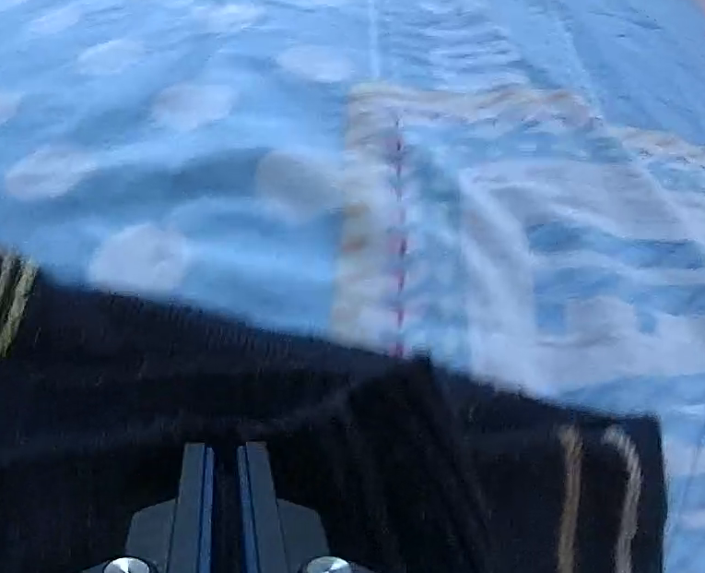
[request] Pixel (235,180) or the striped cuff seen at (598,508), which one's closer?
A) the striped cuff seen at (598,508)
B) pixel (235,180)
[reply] A) the striped cuff seen at (598,508)
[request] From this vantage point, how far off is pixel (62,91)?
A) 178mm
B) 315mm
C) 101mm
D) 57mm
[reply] A) 178mm
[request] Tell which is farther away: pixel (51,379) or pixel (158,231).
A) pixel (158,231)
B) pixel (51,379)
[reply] A) pixel (158,231)
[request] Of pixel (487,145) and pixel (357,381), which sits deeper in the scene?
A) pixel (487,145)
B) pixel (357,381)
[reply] A) pixel (487,145)
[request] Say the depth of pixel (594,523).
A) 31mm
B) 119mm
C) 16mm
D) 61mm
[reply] B) 119mm
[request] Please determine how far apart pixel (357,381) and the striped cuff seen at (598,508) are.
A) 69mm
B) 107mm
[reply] A) 69mm
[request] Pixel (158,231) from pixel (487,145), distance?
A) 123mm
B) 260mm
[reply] A) 123mm
